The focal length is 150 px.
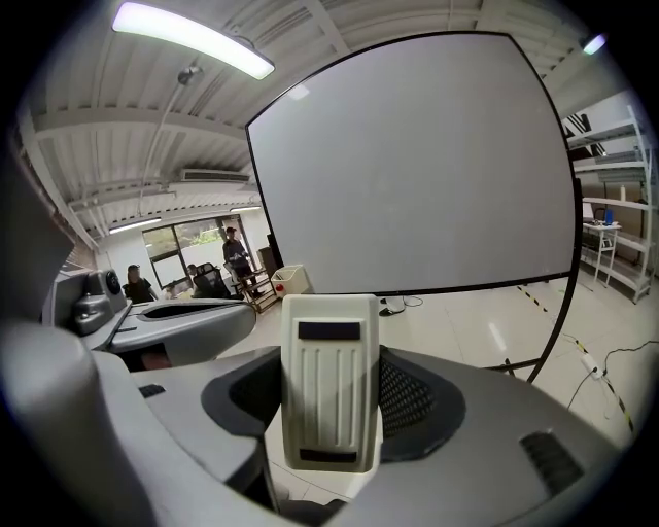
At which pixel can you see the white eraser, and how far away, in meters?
(330,381), 0.067 meters

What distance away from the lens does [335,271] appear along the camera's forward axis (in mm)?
588

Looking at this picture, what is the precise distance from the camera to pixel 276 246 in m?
0.683

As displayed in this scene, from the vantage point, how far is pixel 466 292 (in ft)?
1.295

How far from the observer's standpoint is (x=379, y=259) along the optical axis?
0.499 metres

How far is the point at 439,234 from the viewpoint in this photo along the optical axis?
39.3 cm

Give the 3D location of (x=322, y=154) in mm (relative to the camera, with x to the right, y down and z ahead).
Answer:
(-32, -367, 462)

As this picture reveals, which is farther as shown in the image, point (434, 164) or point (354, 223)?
point (354, 223)

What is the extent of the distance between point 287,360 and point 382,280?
19.10 inches

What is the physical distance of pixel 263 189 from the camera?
0.617 meters

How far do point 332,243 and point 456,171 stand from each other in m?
0.450

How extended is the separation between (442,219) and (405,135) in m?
0.263

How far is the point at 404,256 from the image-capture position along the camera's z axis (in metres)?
0.460

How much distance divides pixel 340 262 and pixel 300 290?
20.7 centimetres

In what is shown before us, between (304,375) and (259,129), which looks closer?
(304,375)

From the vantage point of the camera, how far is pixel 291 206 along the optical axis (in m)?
0.579

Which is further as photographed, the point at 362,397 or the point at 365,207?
the point at 365,207

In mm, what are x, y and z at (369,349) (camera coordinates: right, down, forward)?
(17, 41, 67)
